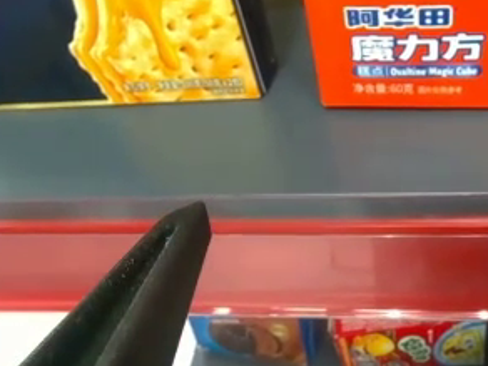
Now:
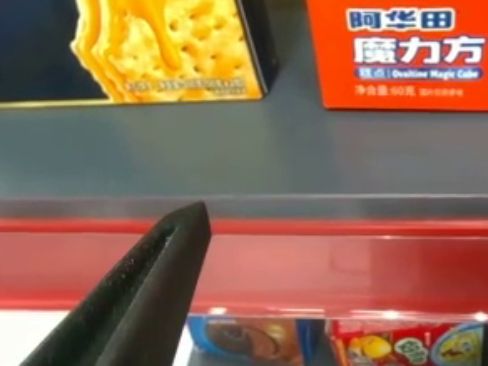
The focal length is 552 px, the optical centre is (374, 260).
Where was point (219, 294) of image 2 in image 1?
[221, 294]
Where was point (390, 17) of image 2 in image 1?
[387, 15]
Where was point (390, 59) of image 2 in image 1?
[388, 57]
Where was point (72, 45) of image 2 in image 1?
[71, 47]
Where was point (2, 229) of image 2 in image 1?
[3, 231]
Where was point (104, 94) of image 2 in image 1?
[103, 95]
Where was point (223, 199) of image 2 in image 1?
[223, 199]
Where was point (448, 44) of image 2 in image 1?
[447, 41]
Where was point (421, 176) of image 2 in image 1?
[421, 174]
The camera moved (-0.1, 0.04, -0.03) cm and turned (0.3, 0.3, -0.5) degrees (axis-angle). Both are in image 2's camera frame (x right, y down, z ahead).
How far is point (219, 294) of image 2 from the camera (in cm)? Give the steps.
Match in image 1: (221, 294)
Lens distortion: small
With the camera's turn undone = (221, 294) rotated by (-0.3, -0.3, 0.5) degrees = (218, 296)
Shift in y = 296 − 294 = 2 px, too small to triangulate
Estimated depth ≈ 21.4 cm
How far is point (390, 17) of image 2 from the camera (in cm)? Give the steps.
Match in image 1: (387, 15)
Lens distortion: small
With the camera's turn undone = (387, 15) rotated by (-0.3, -0.3, 0.5) degrees = (386, 19)
Shift in x = 386 − 390 = -4 px, too small to triangulate
Estimated depth ≈ 20.3 cm
